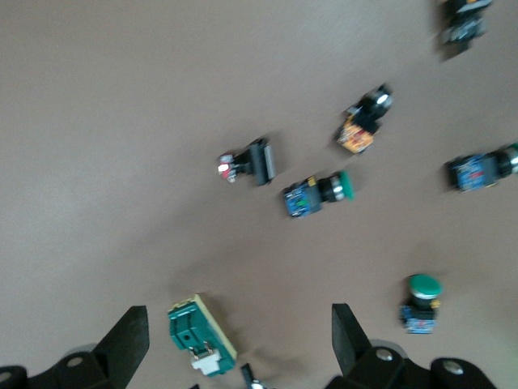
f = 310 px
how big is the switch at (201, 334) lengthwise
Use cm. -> 12.3cm.
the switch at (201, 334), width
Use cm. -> 5.8cm.
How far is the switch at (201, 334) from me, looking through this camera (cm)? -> 41.0cm.
